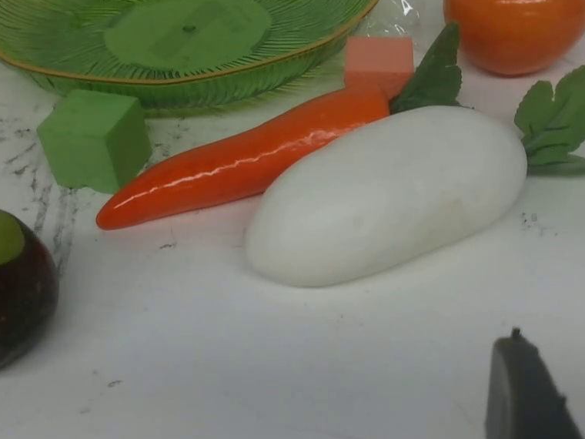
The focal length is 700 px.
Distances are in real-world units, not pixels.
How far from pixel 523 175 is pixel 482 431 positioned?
11.8 cm

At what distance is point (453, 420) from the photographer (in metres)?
0.24

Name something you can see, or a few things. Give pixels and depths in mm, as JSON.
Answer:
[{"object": "radish", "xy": [387, 192], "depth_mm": 274}]

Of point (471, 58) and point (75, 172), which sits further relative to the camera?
point (471, 58)

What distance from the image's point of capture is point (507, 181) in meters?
0.29

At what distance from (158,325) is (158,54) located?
0.708 ft

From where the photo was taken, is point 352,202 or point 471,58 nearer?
point 352,202

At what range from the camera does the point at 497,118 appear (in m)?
0.37

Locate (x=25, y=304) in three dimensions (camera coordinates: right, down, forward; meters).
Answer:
(-0.095, 0.030, 0.255)

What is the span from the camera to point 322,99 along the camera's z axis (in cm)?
33.5

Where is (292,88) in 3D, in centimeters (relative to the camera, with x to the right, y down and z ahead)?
(0.0, -7.5, 40.1)

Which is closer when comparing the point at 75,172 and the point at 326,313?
the point at 326,313

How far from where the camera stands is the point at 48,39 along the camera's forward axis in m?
0.45

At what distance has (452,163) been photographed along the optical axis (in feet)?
0.93

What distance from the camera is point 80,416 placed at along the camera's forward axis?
25.5cm

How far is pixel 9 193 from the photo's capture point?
35.0 centimetres

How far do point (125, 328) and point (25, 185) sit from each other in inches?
4.47
